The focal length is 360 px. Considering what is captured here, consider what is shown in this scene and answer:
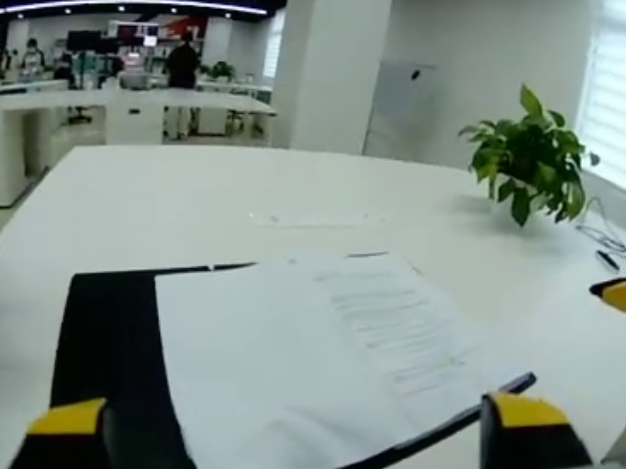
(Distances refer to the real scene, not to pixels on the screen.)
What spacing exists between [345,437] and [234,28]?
7268 mm

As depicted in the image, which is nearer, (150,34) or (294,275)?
(294,275)

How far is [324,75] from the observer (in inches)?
108.83

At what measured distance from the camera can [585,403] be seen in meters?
0.307

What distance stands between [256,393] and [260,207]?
17.53 inches

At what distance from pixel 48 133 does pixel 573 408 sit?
12.242 feet

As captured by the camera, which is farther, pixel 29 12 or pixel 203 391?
pixel 29 12

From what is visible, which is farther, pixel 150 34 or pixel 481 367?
pixel 150 34

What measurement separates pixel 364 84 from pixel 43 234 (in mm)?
2975

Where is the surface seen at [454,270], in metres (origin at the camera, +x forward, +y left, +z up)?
(0.577, -0.242, -0.060)

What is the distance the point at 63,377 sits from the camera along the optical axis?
24.3cm

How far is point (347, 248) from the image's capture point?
583mm

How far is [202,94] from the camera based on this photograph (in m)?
2.838

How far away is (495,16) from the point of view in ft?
8.014

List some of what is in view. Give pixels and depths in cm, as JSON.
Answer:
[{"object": "potted plant", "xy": [529, 164], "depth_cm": 78.8}, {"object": "folder", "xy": [108, 377], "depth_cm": 26.0}]

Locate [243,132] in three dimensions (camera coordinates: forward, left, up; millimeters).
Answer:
(4911, 988, 1464)

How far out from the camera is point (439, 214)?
2.785 feet

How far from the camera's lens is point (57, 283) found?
352mm
